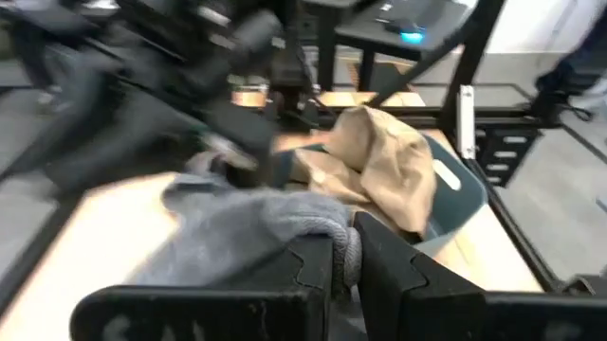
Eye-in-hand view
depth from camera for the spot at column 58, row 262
Roughly 17.4 in from the viewpoint.
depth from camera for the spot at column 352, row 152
Roughly 18.0 in from the viewpoint.
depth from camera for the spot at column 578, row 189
Roughly 75.7 in from the viewpoint.
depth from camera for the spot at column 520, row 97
Roughly 109.3 in from the viewpoint.
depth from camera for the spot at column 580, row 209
Roughly 70.2 in from the viewpoint.
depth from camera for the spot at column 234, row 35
Roughly 8.0 in from the viewpoint.
